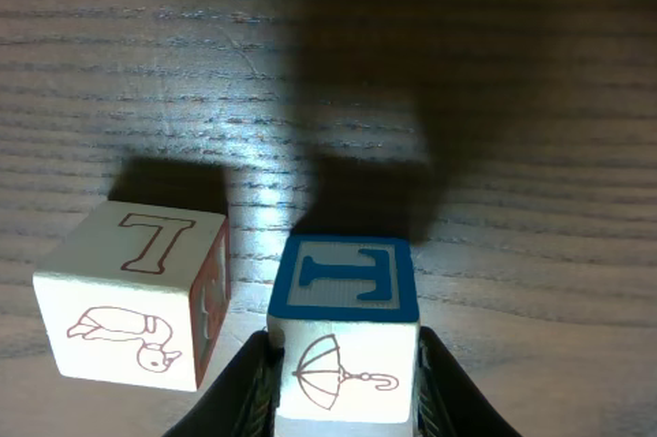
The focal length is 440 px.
Quick check: width of the squared-up cube @ (131,288)?
[A] 1.3 centimetres
[B] 4.1 centimetres
[C] 2.3 centimetres
[D] 7.1 centimetres
Answer:
[B]
camera to the squared-up cube @ (131,288) distance pls
[A] 8.5 centimetres
[B] 18.5 centimetres
Answer:
[A]
